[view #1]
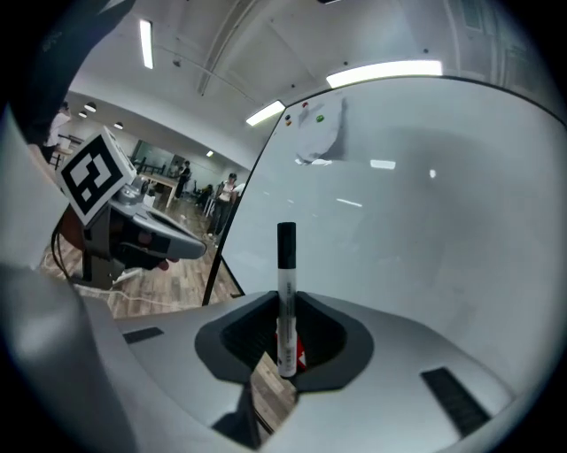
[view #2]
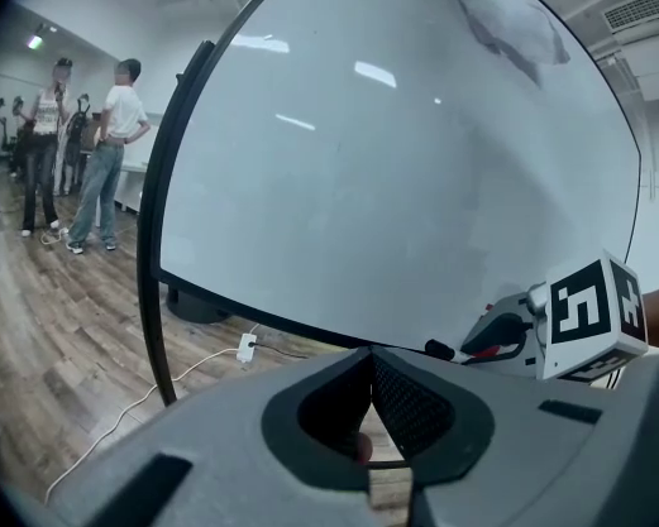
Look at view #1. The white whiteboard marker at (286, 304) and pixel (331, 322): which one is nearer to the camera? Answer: In the depth comparison of the white whiteboard marker at (286, 304) and pixel (331, 322), the closer one is pixel (331, 322).
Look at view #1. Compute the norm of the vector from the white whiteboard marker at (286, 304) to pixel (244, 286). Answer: Measured in 3D, the distance from the white whiteboard marker at (286, 304) to pixel (244, 286) is 40.4cm.
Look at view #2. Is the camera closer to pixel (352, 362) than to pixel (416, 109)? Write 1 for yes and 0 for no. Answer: 1
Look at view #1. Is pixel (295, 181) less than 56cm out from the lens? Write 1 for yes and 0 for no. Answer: 1
